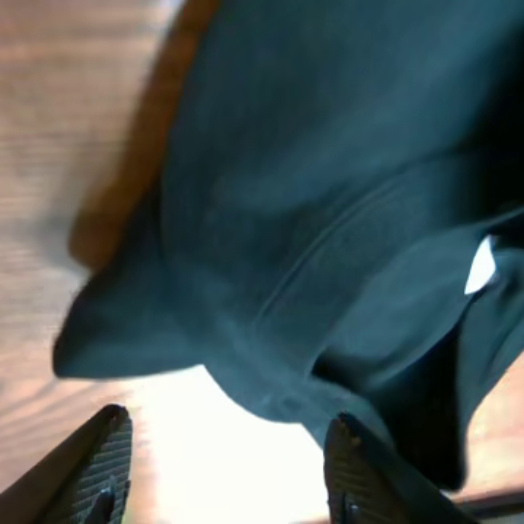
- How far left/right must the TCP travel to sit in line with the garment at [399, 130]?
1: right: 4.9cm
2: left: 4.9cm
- 1
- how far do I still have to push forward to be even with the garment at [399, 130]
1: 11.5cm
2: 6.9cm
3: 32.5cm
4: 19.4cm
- 2
